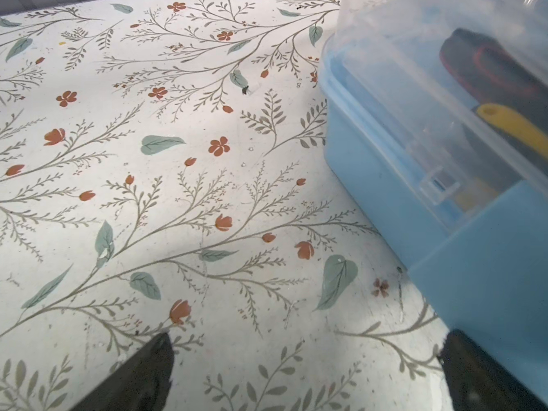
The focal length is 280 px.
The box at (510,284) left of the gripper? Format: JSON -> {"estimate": false}
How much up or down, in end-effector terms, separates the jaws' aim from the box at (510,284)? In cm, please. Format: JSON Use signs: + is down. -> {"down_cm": -2.8}
